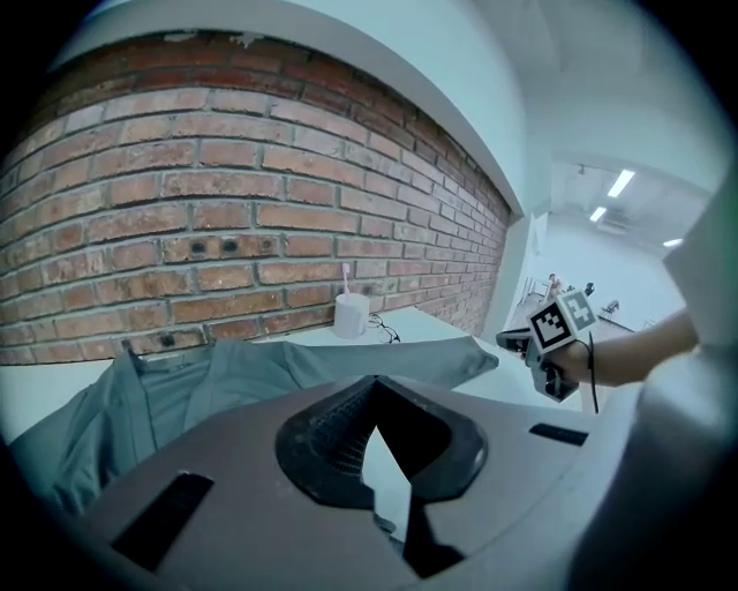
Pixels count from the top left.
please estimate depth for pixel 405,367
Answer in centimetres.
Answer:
Somewhere near 33.6 cm.
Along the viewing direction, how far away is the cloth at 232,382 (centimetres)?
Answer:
The depth is 22.6 cm.
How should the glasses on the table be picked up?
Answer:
Gently by the frame, without touching the lenses
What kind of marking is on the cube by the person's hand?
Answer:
Black and white square marker patterns
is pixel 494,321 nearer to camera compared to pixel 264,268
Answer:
Nope.
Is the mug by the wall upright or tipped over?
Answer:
The mug is standing upright.
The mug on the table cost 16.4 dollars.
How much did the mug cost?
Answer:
The mug cost 16.4 dollars.
